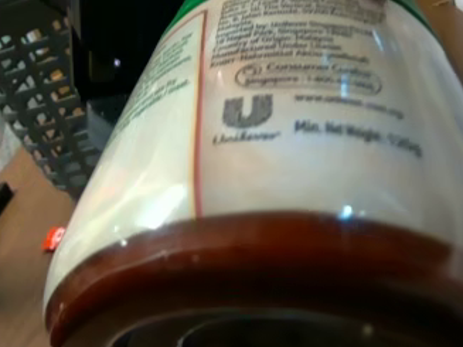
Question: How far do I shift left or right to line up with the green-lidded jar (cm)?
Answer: right 1.0 cm

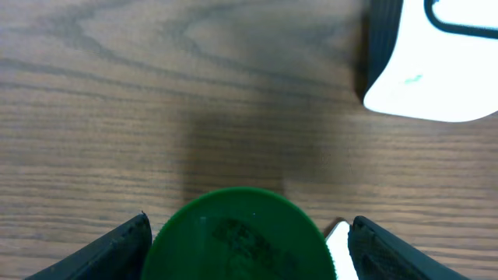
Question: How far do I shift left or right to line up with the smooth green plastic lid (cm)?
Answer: left 0.2 cm

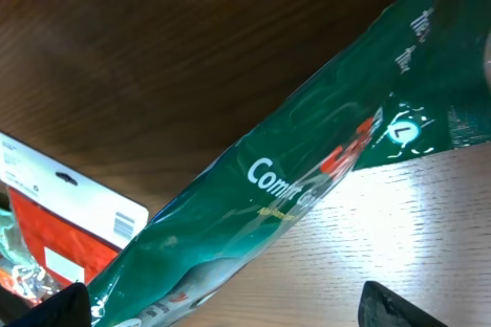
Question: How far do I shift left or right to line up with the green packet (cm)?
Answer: right 9.7 cm

